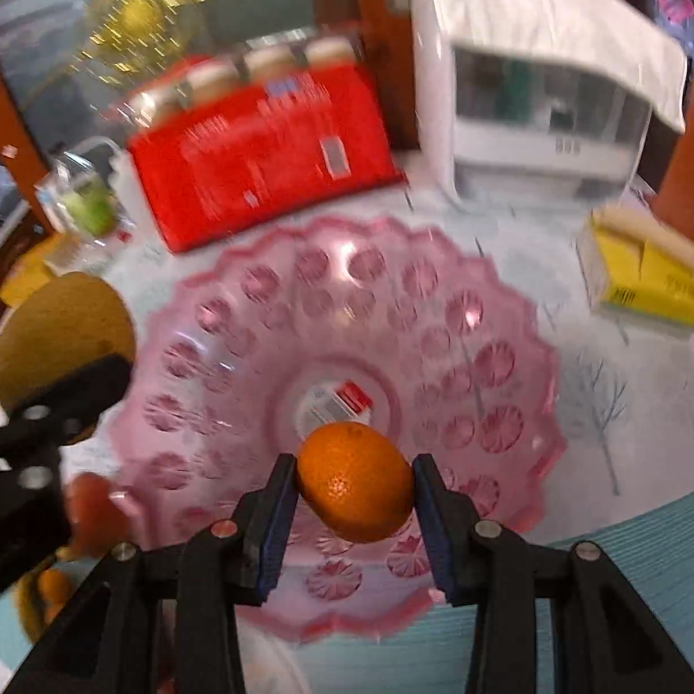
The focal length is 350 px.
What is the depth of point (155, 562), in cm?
6.5
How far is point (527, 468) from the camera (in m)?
0.156
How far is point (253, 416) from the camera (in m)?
0.245
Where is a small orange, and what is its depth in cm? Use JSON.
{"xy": [354, 479], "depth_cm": 10.1}
